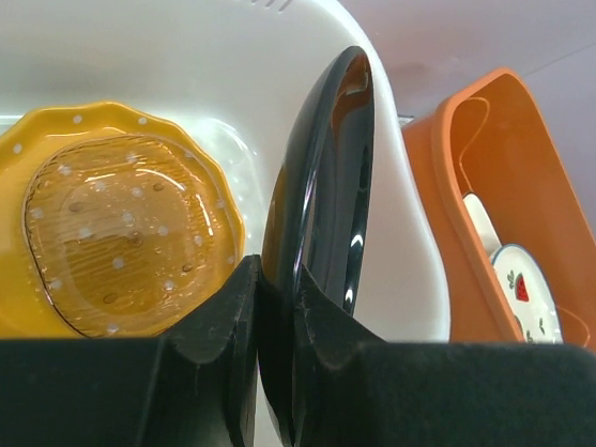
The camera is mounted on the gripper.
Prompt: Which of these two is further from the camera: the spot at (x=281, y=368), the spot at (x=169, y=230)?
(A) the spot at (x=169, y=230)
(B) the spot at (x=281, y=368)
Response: (A) the spot at (x=169, y=230)

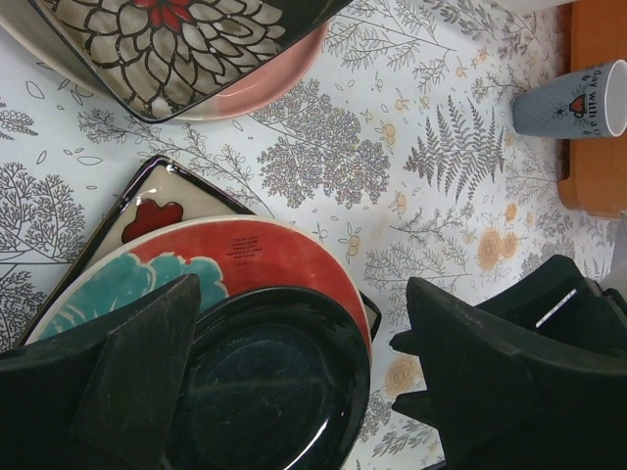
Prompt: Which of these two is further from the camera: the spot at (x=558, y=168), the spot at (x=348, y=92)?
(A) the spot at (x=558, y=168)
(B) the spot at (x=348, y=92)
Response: (A) the spot at (x=558, y=168)

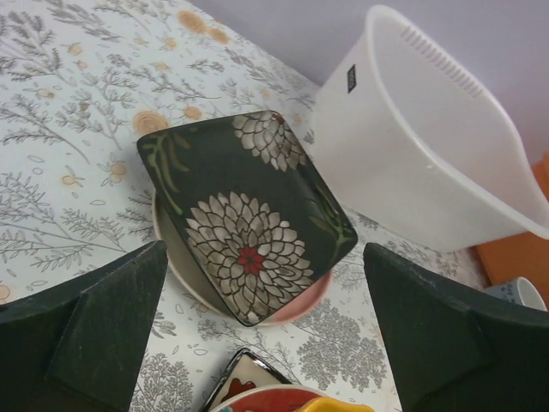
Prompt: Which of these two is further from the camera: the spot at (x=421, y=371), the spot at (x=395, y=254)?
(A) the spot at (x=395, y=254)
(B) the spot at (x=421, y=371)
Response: (A) the spot at (x=395, y=254)

